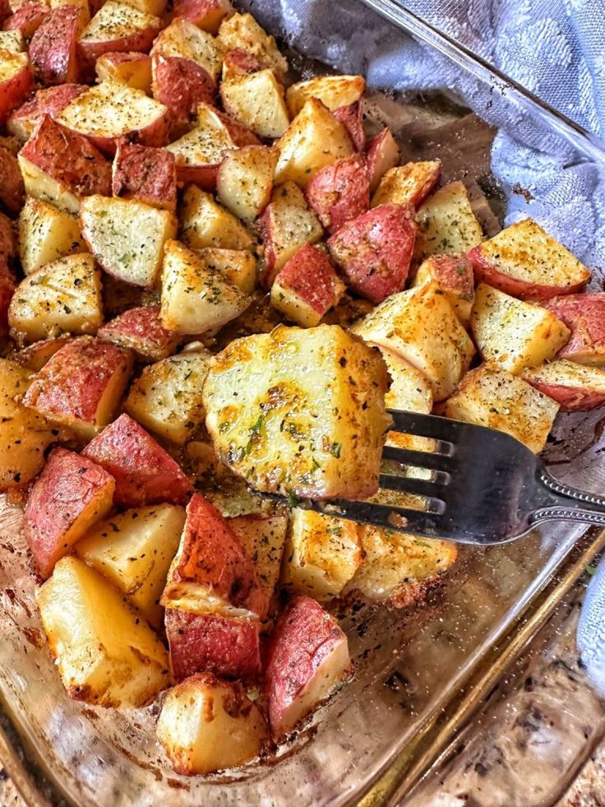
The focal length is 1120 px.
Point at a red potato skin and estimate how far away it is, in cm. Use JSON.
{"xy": [297, 653], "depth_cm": 23.3}
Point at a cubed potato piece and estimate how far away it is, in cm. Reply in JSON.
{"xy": [299, 412], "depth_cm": 21.8}
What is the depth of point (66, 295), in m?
0.26
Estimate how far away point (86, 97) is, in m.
0.29
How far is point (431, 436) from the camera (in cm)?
24.0
